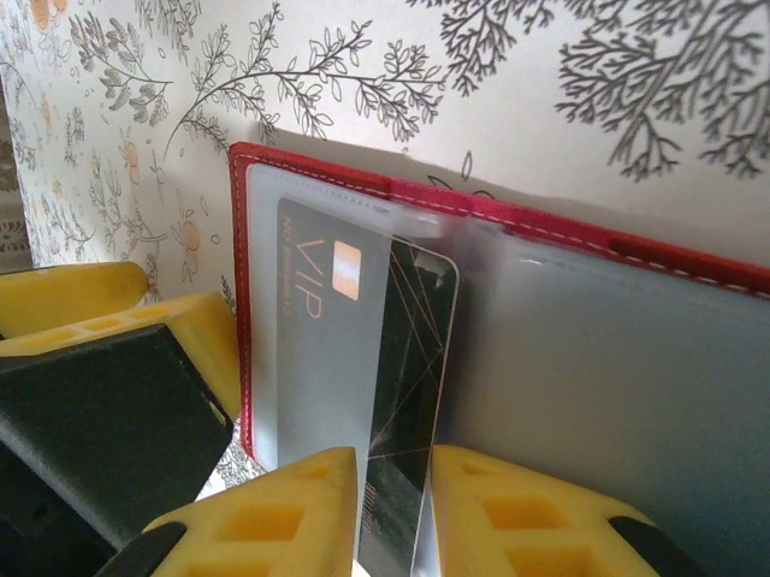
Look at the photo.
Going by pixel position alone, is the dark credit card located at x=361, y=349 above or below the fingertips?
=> above
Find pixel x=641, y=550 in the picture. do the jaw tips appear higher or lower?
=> higher
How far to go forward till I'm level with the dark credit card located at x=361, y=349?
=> 2.0 centimeters
